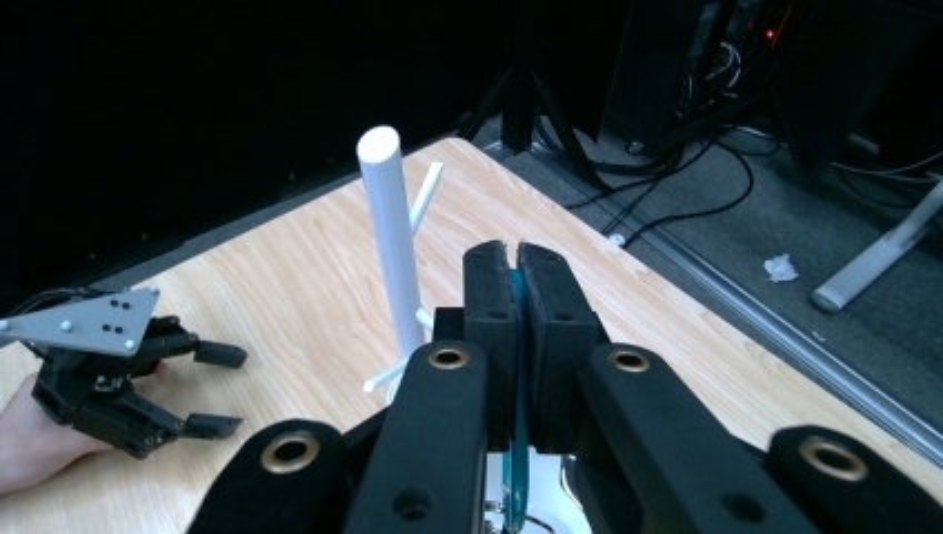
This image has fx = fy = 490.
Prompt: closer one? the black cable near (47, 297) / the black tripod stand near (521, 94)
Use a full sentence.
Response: From the camera's viewpoint, the closer of the black cable near (47, 297) and the black tripod stand near (521, 94) is the black cable.

